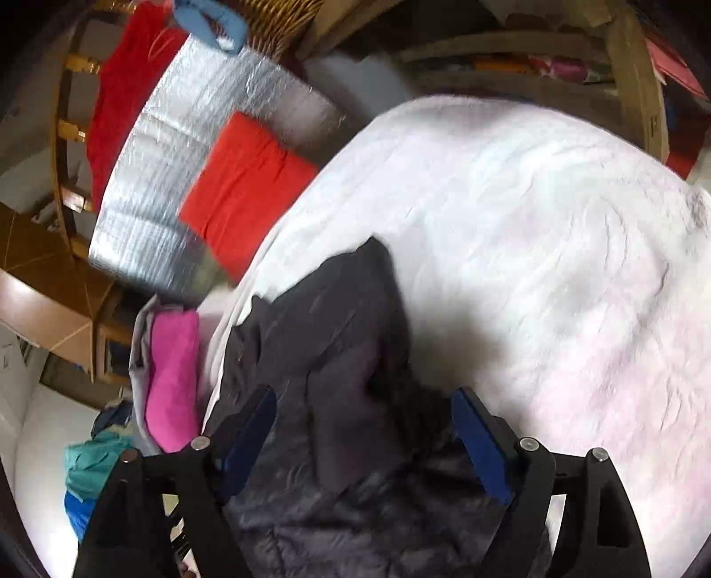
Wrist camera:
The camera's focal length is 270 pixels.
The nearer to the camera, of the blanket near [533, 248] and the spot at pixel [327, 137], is the blanket near [533, 248].
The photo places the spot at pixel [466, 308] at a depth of 20.0 centimetres.
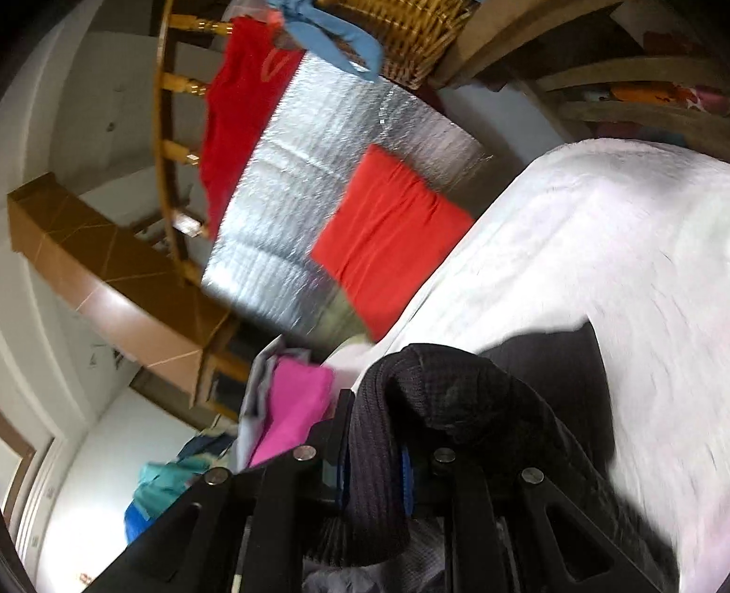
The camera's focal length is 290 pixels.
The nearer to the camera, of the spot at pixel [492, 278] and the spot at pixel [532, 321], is the spot at pixel [532, 321].
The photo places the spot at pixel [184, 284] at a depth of 111.1 centimetres.
